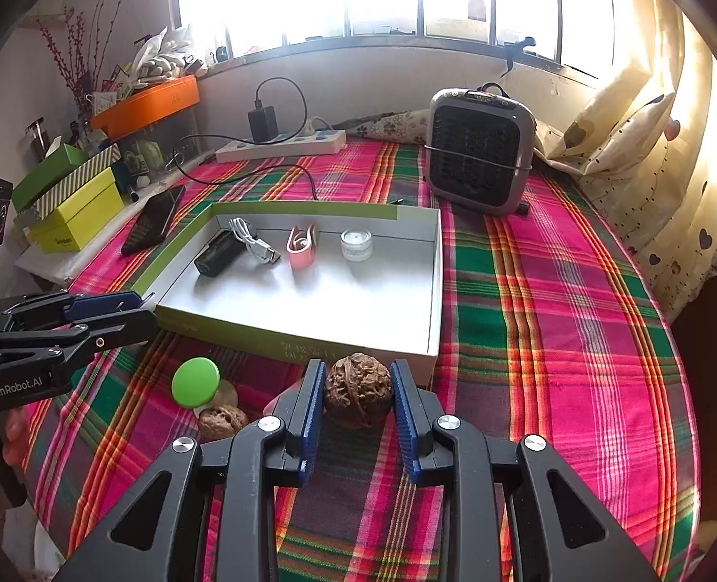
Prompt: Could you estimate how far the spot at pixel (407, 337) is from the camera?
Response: 19.0 cm

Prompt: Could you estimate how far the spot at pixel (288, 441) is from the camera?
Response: 7.2 cm

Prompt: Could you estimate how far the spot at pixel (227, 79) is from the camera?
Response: 47.9 cm

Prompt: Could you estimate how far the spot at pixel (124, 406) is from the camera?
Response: 15.4 cm

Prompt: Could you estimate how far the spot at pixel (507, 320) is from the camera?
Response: 19.6 cm

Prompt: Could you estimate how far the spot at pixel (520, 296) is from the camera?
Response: 21.1 cm

